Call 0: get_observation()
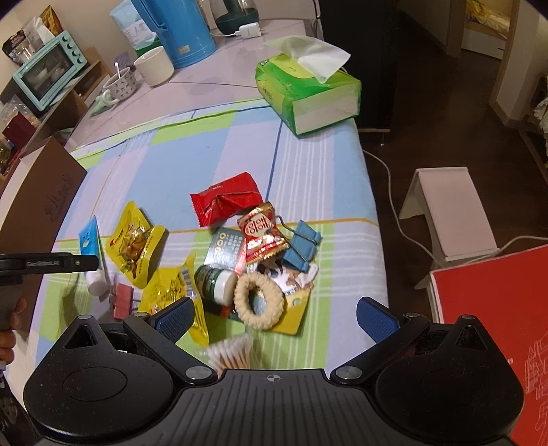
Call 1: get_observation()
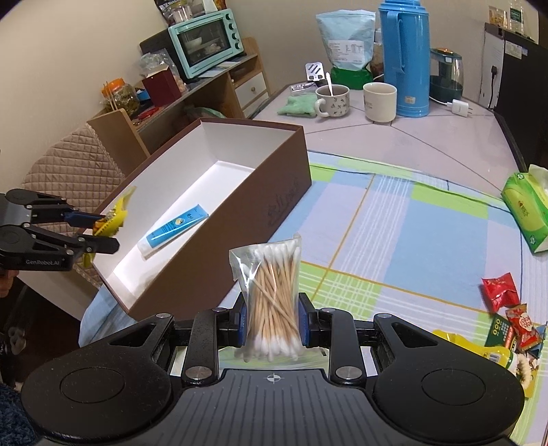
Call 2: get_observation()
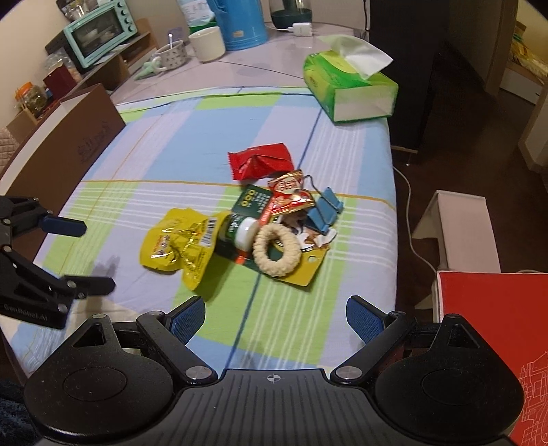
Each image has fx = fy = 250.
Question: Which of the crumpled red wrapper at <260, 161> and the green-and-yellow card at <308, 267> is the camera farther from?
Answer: the crumpled red wrapper

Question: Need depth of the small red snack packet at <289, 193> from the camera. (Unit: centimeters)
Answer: about 25.3 centimetres

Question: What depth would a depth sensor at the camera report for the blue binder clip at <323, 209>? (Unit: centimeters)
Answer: about 24.7 centimetres

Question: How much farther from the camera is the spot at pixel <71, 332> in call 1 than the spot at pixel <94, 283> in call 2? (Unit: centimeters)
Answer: 92.0 centimetres

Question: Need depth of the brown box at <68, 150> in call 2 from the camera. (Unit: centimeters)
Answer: about 33.9 centimetres

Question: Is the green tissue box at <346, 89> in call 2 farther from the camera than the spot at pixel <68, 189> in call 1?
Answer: no

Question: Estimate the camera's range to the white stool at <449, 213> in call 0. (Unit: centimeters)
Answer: about 65.7 centimetres

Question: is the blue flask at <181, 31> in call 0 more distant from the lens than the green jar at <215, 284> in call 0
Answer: yes

